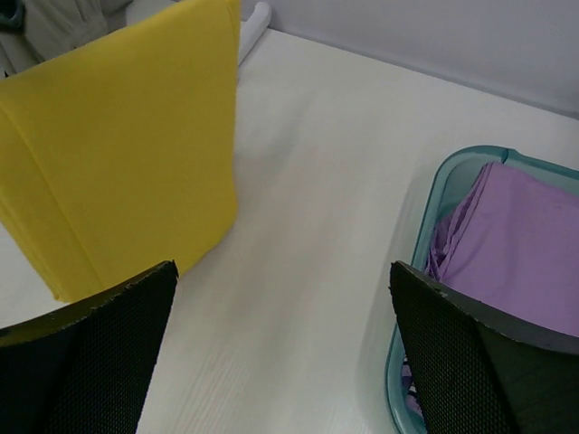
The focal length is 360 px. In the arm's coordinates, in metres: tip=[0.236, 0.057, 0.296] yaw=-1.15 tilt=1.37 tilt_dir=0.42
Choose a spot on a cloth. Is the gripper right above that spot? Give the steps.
Cloth: pixel (118, 140)
Spot straight below the gripper: (282, 359)
Gap right in the image ≈ -0.123 m
Gap up in the image ≈ 0.123 m
Image right, in the arm's axes = (cos(yaw), sin(yaw)) = (cos(-1.15), sin(-1.15)) = (0.408, -0.913)
Image up, in the arm's axes = (-sin(yaw), cos(yaw)) = (0.913, 0.408)
Move = gap right × image right + gap up × image up = -0.123 × (0.408, -0.913) + 0.123 × (0.913, 0.408) = (0.062, 0.162) m
Goal = tip + move = (0.236, 0.057) + (0.062, 0.162) = (0.298, 0.219) m
Distance to move = √(0.062² + 0.162²) = 0.173 m
Lined up (within 0.02 m)? 0.173 ≥ 0.02, so no
